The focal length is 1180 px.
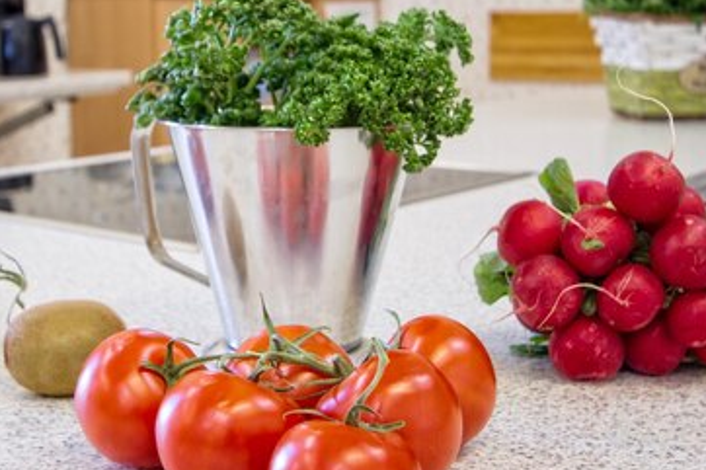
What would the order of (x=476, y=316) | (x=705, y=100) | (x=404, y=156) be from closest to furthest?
1. (x=404, y=156)
2. (x=476, y=316)
3. (x=705, y=100)

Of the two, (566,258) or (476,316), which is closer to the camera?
(566,258)

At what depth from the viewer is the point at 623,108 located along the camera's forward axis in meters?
2.29

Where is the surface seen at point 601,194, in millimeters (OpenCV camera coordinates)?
(164, -27, 796)

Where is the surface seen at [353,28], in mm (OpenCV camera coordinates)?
(1, -122, 697)

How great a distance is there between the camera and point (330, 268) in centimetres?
74

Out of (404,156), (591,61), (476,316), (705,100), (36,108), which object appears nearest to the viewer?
(404,156)

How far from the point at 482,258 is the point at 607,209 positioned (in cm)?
11

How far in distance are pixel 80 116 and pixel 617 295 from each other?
12.3ft

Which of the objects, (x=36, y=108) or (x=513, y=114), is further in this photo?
(x=36, y=108)

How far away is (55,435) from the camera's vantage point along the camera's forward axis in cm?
70

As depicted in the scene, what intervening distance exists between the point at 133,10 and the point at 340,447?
3823mm

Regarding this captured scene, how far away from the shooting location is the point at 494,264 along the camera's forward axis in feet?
2.71

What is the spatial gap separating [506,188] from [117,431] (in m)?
1.03

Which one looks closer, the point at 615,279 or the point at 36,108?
the point at 615,279

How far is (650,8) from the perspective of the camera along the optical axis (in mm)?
2047

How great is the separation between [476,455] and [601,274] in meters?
0.16

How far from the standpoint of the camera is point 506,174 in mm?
1674

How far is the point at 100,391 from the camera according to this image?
0.62 metres

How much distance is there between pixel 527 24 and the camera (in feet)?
16.3

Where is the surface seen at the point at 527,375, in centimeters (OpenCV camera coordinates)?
(12, 9, 81)

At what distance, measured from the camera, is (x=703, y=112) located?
2.14 metres

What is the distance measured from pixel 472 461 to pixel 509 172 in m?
1.07
